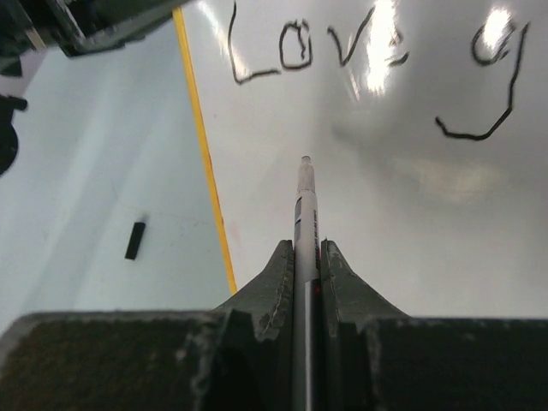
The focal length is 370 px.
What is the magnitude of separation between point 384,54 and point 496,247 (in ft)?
0.422

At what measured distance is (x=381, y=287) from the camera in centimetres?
25.3

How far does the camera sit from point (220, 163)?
261mm

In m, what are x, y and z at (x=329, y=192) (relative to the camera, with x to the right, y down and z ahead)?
(0.036, -0.008, 0.235)

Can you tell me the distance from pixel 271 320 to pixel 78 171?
1.605 ft

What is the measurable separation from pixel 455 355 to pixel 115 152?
502 mm

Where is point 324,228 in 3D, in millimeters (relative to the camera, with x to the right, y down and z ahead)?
(35, 15, 249)

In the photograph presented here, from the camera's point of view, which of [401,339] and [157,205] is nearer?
[401,339]

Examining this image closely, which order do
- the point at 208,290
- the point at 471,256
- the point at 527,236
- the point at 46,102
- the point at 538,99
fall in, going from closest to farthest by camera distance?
the point at 538,99, the point at 527,236, the point at 471,256, the point at 208,290, the point at 46,102

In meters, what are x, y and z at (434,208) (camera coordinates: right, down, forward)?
(0.095, 0.002, 0.210)

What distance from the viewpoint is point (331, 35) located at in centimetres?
19.1

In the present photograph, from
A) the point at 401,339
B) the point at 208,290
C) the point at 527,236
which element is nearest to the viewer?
the point at 401,339

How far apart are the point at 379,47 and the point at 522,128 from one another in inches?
3.24

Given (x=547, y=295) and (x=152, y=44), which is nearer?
(x=547, y=295)

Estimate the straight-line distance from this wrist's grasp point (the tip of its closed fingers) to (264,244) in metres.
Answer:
0.133

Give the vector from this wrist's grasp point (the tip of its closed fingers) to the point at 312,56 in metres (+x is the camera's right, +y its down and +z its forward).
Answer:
(0.006, -0.099, 0.051)

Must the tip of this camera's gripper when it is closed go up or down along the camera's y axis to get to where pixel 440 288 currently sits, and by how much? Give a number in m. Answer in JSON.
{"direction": "down", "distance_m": 0.038}

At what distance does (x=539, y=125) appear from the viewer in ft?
0.549

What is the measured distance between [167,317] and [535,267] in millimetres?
232

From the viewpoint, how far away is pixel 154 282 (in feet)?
1.318

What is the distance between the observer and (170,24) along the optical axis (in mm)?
518

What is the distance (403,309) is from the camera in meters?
0.255

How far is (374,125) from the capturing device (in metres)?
0.203

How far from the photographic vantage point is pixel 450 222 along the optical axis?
209mm

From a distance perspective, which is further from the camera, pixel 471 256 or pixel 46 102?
pixel 46 102

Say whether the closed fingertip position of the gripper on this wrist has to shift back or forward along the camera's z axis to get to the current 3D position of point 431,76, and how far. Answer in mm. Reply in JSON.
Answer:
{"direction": "forward", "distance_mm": 30}

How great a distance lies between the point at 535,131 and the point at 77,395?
207 mm
